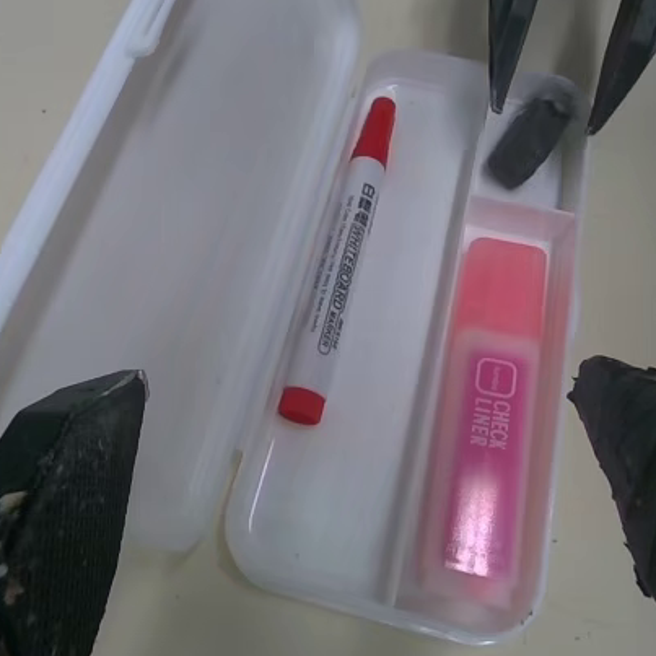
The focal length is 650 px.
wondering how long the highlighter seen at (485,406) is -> 111 mm
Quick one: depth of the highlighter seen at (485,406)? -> 185 mm
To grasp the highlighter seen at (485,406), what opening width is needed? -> 28 mm
